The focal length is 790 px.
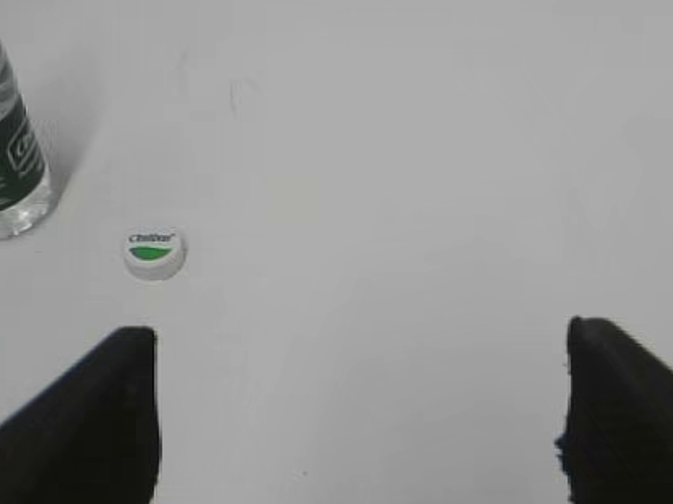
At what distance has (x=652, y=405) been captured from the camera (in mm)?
90

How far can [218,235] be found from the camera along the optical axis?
1.475ft

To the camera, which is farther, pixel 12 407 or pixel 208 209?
pixel 208 209

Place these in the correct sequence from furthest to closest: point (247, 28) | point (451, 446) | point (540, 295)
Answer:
point (247, 28) → point (540, 295) → point (451, 446)

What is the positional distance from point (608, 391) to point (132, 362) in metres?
0.062

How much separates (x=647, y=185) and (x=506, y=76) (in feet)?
0.404

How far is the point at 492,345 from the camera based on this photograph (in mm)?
411

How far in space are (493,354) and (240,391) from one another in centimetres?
12.9

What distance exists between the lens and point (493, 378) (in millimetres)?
399

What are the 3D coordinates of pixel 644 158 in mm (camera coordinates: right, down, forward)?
(196, -60, 497)

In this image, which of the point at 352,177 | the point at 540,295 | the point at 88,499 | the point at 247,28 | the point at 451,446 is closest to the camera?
the point at 88,499

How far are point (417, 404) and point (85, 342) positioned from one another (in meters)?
0.167

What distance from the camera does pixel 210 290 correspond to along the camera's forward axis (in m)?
0.427

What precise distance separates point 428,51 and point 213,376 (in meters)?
0.285

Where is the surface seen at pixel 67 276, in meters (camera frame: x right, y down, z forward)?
(-0.141, 0.013, 0.429)

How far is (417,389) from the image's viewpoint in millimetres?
394

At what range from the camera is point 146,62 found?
535mm

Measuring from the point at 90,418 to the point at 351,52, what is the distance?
0.481m

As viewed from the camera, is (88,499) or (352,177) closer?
(88,499)

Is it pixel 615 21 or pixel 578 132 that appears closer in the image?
pixel 578 132

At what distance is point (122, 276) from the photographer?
1.413 feet

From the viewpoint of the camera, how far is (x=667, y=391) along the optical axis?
9.4 centimetres

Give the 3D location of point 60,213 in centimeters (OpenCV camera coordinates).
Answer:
(-15.4, -2.2, 45.5)
